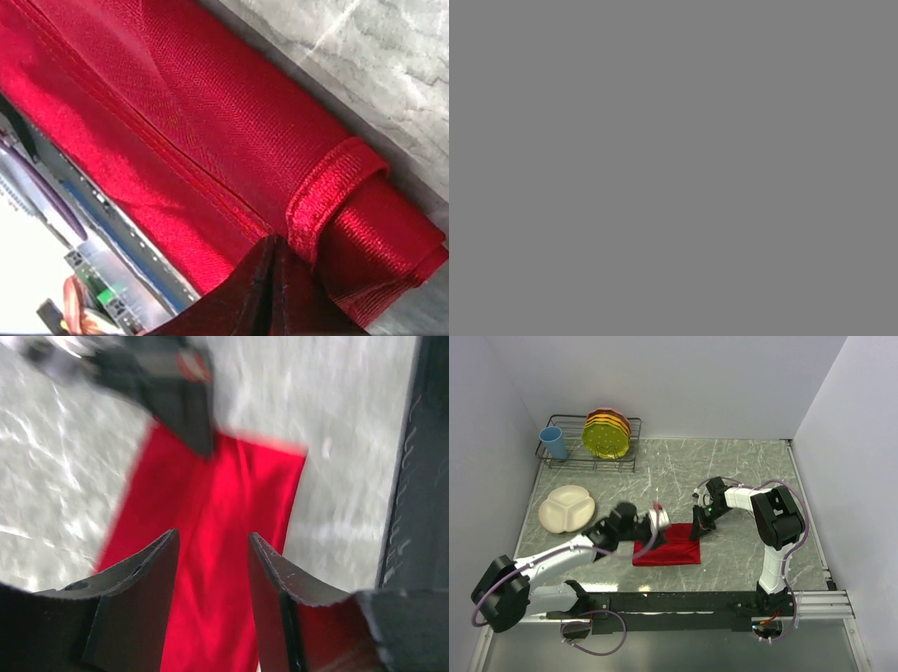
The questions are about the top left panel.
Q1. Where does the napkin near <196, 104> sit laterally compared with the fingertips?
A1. Left by 1.6 centimetres.

